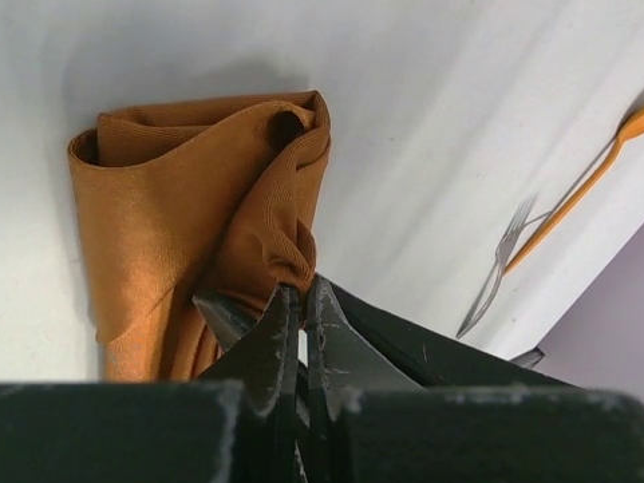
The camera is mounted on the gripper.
<question>Can you tell how far the surface at <218, 288> is from the camera? [millimeters] Tell me briefly.</question>
<answer>Seen from the camera, the surface at <218, 288> lies at a depth of 164 millimetres.</answer>
<question>Measure the straight-line distance from the surface at <237, 238> to the surface at <505, 68>. [millimeters] Tell me briefly.</question>
<answer>The real-world distance between the surface at <237, 238> and the surface at <505, 68> is approximately 155 millimetres.</answer>
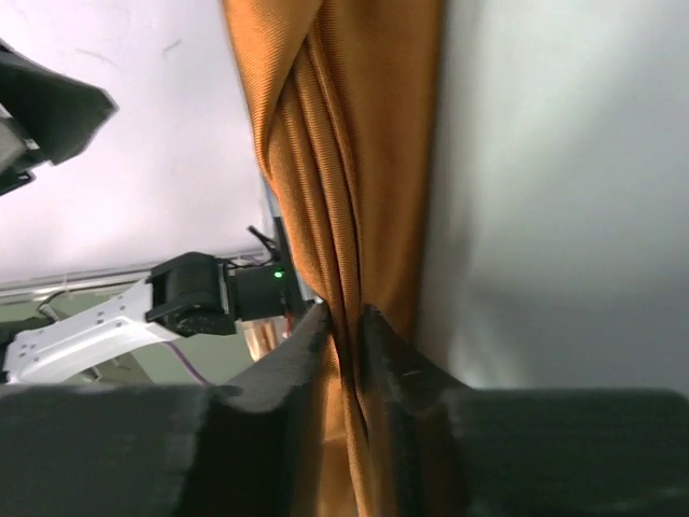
<question>Can you tell how far the surface at <542, 430> is from the camera? [millimeters] Tell me briefly.</question>
<answer>Seen from the camera, the surface at <542, 430> lies at a depth of 32 millimetres.</answer>
<question>Measure the straight-line distance from the surface at <23, 335> to the surface at <435, 125>. [millimeters] Tell me briefly.</question>
<answer>The real-world distance between the surface at <23, 335> and the surface at <435, 125> is approximately 559 millimetres.</answer>
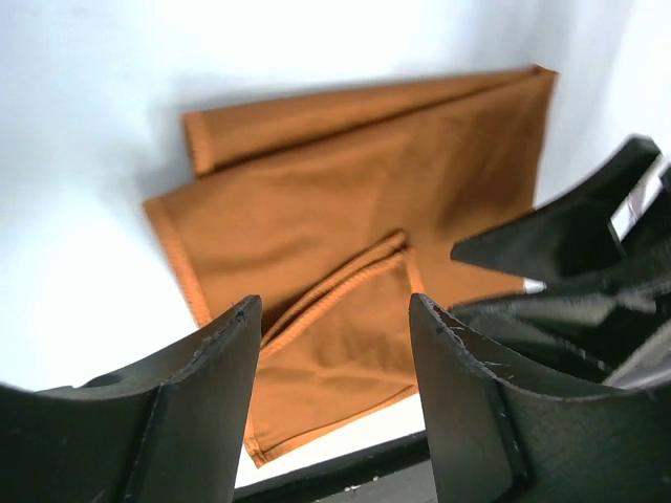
<question>Can you tell how far the surface at <174, 487> is from the camera? [millimeters] Tell me briefly.</question>
<answer>Seen from the camera, the surface at <174, 487> lies at a depth of 75 millimetres.</answer>
<question>Measure the straight-line distance from the surface at <176, 313> to the surface at <218, 238>. [millimeters] Tell me briefly.</question>
<answer>The real-world distance between the surface at <176, 313> and the surface at <218, 238> is approximately 47 millimetres.</answer>
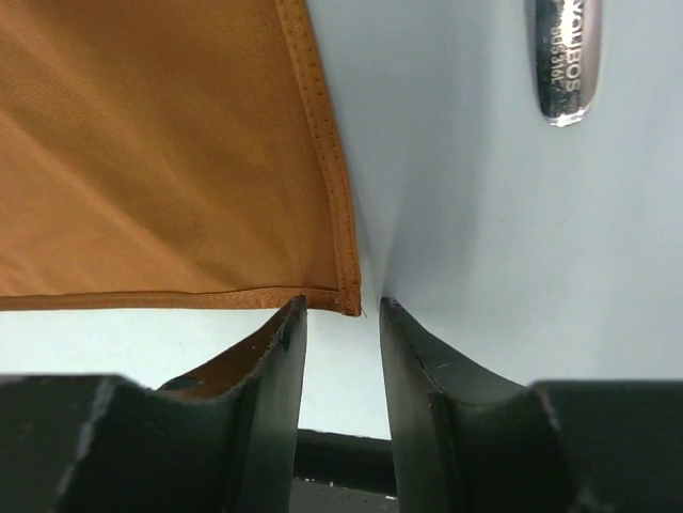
<question>Can you tell how far the surface at <264, 249> is from the camera? [millimeters] Tell me briefly.</question>
<answer>Seen from the camera, the surface at <264, 249> lies at a depth of 156 millimetres.</answer>
<question>Measure the straight-line distance from the surface at <266, 309> to the surface at <264, 249>. [millimeters] Tell me briefly.</question>
<answer>The real-world distance between the surface at <266, 309> and the surface at <264, 249> is approximately 33 millimetres.</answer>
